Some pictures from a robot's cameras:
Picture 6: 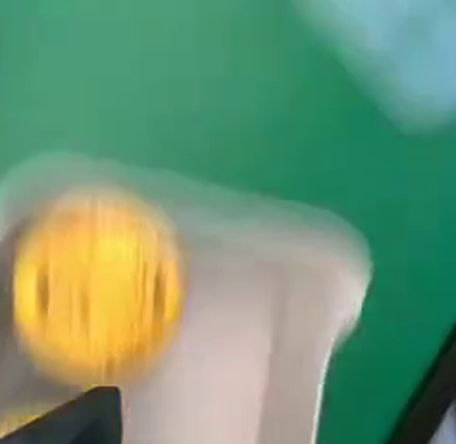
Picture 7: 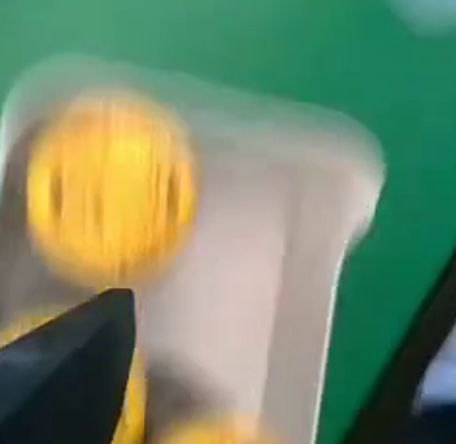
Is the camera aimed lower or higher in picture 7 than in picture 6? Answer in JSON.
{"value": "lower"}

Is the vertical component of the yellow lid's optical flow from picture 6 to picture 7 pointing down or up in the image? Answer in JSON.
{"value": "up"}

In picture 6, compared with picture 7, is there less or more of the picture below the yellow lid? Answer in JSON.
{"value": "less"}

